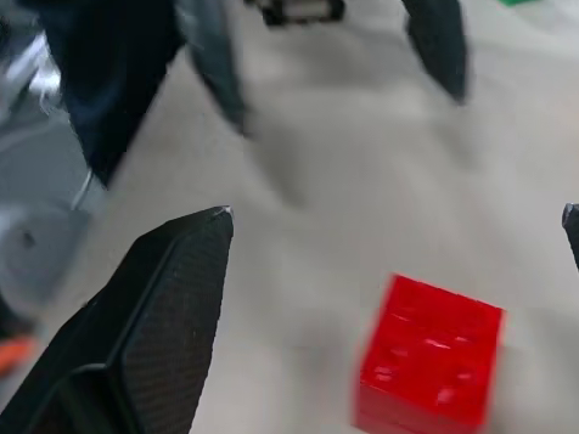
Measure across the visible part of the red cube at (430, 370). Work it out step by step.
Physical size ≈ 3.0 cm
Edge pixels: (366, 349), (490, 391)
Apparent size = √((490 − 366)² + (391 − 349)²) = 131 px
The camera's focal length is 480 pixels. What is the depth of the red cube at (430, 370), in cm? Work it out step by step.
Depth = focal length × physical size / apparent size = 480 × 3.0 / 131 = 11.0 cm
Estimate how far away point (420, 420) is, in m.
0.112
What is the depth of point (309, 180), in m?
0.189
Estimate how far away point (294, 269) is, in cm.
16.1
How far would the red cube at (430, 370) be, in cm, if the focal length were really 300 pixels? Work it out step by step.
Depth = focal length × physical size / apparent size = 300 × 3.0 / 131 = 6.9 cm
